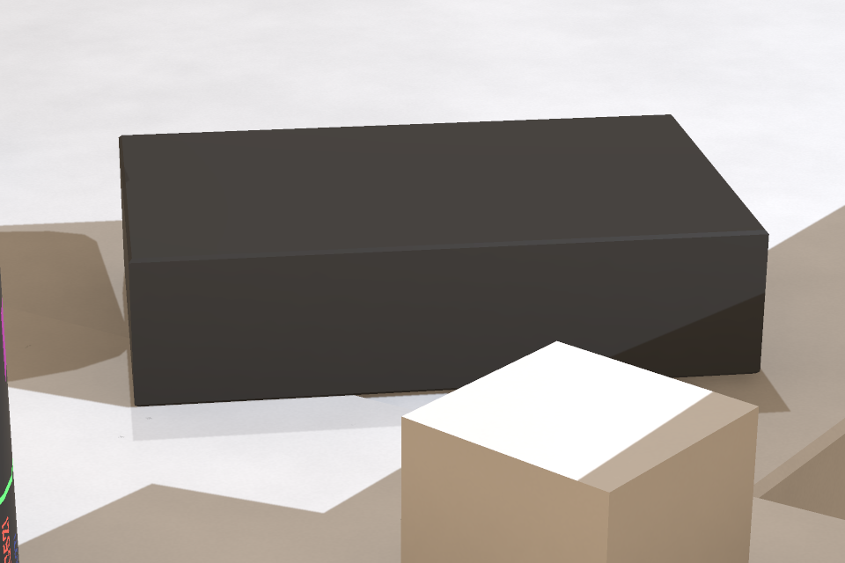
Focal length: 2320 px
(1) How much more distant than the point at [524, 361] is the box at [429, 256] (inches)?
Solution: Around 3.3 in
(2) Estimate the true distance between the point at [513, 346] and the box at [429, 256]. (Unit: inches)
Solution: Around 1.2 in
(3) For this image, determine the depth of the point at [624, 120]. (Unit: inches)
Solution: Around 23.8 in
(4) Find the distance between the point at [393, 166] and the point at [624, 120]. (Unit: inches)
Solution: Around 2.8 in
